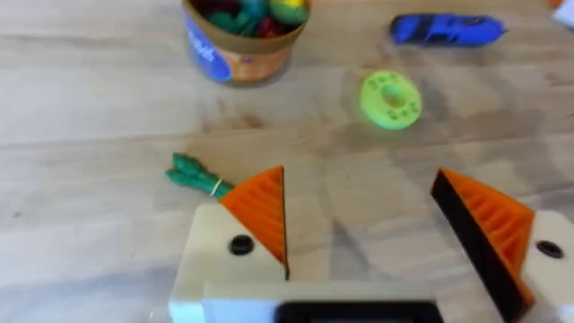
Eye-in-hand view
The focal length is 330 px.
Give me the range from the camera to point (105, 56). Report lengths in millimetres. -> Approx. 389 millimetres.
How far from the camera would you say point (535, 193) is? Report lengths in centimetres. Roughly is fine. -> Approx. 47 centimetres.
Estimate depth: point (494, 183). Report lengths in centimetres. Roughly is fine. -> Approx. 46 centimetres.
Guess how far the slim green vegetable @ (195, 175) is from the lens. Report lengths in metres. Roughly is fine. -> Approx. 0.34 metres.
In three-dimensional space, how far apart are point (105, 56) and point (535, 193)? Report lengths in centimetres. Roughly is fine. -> Approx. 60 centimetres.
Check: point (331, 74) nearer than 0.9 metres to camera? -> Yes.
